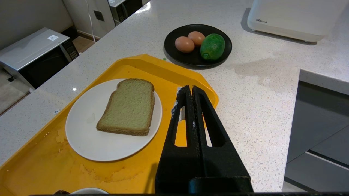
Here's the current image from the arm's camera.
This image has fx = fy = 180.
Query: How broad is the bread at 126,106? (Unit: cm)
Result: My estimate is 10.4 centimeters.
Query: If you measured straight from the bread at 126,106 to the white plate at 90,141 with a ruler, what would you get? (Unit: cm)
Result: They're about 10.1 centimeters apart.
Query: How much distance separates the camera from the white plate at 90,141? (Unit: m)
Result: Roughly 0.356 meters.
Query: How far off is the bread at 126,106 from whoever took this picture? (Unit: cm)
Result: 38.8 centimeters.
